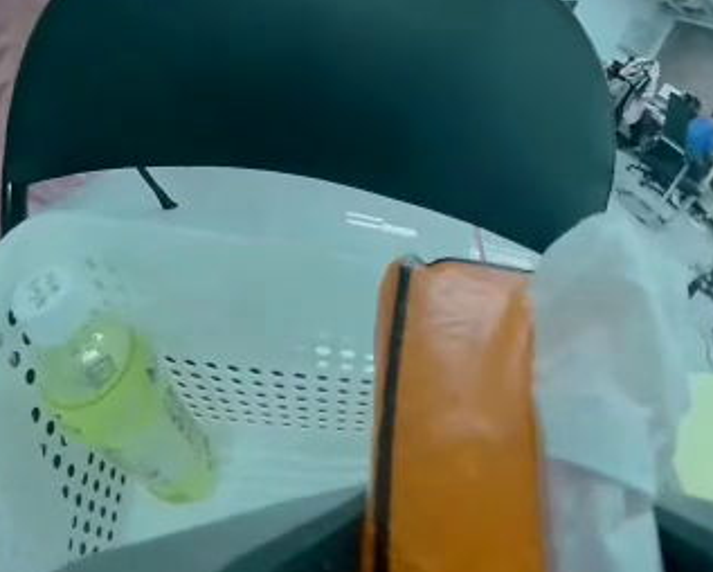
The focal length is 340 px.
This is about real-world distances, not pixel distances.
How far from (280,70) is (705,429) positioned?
65.6 centimetres

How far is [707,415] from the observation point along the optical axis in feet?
1.022

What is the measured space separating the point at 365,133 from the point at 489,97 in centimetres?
8.1

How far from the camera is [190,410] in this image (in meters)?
0.286

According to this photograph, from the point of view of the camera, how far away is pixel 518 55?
0.591 ft

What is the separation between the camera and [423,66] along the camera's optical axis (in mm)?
190

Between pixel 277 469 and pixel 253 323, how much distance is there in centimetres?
15.7

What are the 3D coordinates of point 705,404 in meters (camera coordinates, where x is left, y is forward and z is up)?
(-0.541, 0.328, -0.191)

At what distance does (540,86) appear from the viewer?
0.603 ft

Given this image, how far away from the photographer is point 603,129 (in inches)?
7.26

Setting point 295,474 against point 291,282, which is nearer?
point 291,282

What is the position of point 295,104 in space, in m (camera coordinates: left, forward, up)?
(0.041, 0.204, 0.107)

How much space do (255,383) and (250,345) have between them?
0.046 metres

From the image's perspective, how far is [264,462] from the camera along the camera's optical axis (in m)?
0.290

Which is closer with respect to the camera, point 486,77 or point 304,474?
point 486,77

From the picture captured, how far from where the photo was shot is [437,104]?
197mm

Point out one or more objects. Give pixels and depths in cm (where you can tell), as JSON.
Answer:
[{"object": "orange pack", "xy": [471, 485]}, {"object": "bottle", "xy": [133, 408]}, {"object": "chair", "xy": [302, 57], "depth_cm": 19.3}, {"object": "white tissue", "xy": [606, 417]}]
